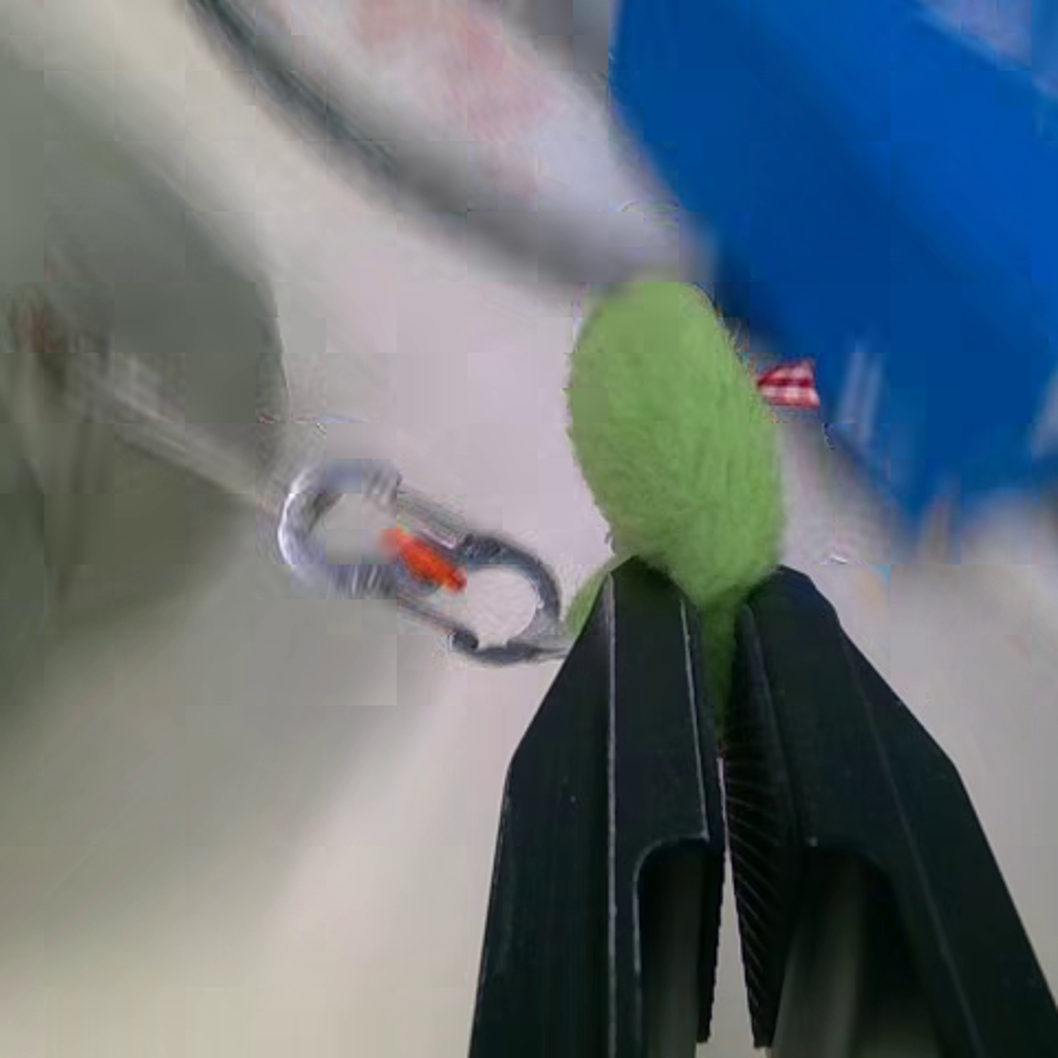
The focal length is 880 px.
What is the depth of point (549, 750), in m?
0.066
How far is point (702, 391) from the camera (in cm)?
8.4
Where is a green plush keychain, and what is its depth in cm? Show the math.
Position in the image: (675, 441)
Opposite edges: (603, 515), (778, 442)
Apparent span = √((778 - 603)² + (515 - 442)²) = 190 px
Real span ≈ 1.9 cm
Depth = focal length · real span / apparent span = 880 · 1.9 / 190 = 8.8 cm
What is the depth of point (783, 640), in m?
0.075
